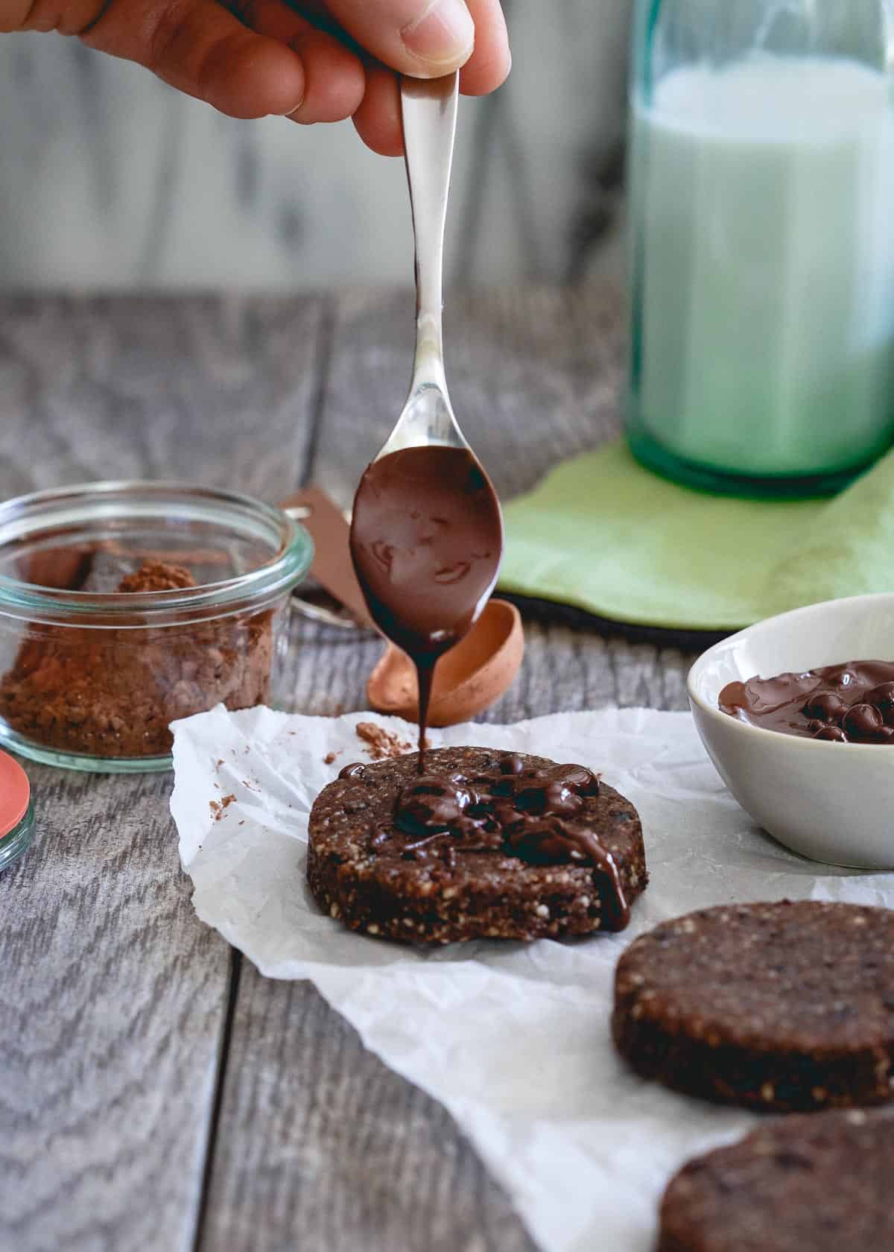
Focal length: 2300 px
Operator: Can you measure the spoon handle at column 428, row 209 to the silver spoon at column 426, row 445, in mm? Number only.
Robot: 49
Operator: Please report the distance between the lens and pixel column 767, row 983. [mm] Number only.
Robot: 401
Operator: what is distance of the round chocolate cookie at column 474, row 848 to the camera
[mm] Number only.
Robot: 441
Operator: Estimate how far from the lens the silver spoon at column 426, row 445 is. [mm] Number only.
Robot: 485
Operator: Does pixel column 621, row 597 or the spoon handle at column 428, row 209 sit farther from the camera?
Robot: pixel column 621, row 597
